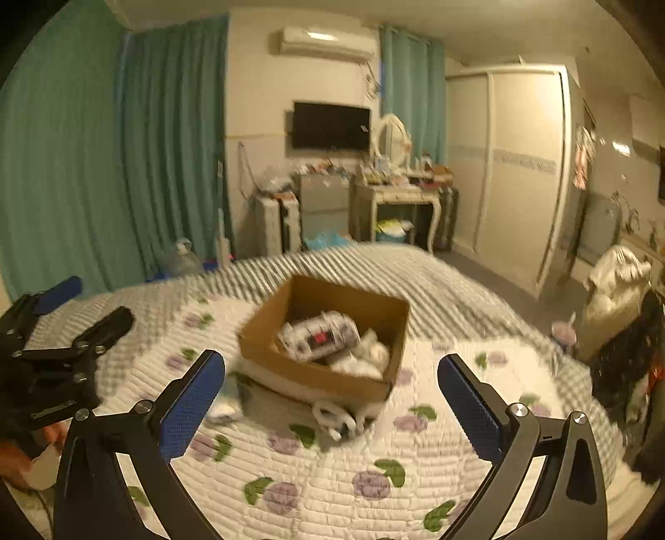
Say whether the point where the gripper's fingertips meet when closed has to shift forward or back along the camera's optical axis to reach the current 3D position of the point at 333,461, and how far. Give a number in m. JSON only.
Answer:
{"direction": "forward", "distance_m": 0.133}

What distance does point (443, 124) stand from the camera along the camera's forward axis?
223.0cm

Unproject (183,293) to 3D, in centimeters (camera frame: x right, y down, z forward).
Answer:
(-35.9, 3.7, 54.9)

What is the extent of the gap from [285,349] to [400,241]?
2066 millimetres

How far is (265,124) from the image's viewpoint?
1783mm

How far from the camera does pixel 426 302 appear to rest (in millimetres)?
562

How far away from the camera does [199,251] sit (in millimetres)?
2050

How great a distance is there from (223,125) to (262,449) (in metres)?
2.166

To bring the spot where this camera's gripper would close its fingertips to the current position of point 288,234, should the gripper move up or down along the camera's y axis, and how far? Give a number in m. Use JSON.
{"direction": "up", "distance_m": 0.360}

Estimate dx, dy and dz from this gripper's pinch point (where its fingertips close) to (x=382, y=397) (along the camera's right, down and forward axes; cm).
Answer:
(6.2, 11.1, 16.0)

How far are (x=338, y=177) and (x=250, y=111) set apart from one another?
0.942 meters

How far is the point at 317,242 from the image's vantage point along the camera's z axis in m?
1.732

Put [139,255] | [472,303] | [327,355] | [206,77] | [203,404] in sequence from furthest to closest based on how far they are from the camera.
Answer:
[139,255] > [206,77] > [472,303] > [327,355] > [203,404]

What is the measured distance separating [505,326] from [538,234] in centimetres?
183.6

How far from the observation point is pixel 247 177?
1.927 metres

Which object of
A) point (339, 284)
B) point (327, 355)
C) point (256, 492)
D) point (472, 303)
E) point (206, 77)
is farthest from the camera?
point (206, 77)

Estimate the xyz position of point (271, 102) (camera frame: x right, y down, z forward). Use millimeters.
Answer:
(-496, -1453, 1709)

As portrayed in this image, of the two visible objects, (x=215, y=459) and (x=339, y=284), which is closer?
(x=215, y=459)

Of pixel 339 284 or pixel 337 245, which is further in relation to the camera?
pixel 337 245

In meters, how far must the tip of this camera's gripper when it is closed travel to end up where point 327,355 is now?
0.253

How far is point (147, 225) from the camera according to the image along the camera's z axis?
173.6 cm

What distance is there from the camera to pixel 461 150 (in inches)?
86.67

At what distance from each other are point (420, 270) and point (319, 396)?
0.486 m

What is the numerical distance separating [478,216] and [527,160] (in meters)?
0.811

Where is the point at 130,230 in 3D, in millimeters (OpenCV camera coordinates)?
(-1682, -401, 1632)

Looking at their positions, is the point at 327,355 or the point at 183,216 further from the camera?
the point at 183,216

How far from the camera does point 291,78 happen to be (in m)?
1.657
